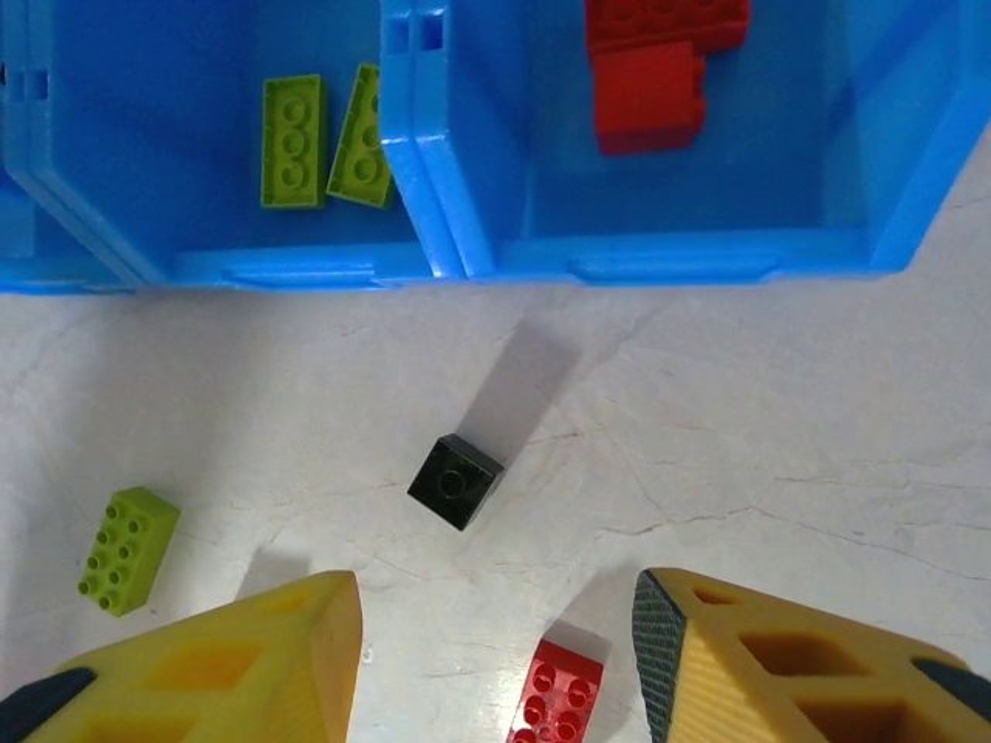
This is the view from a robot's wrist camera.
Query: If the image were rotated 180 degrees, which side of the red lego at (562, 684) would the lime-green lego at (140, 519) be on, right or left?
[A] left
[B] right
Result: [B] right
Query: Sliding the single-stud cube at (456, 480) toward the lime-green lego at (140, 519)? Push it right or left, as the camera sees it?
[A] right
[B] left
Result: [B] left
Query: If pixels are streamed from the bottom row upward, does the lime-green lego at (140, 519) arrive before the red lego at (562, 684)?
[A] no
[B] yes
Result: [A] no
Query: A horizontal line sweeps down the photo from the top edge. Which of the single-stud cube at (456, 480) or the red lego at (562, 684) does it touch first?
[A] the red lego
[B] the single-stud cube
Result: [B] the single-stud cube
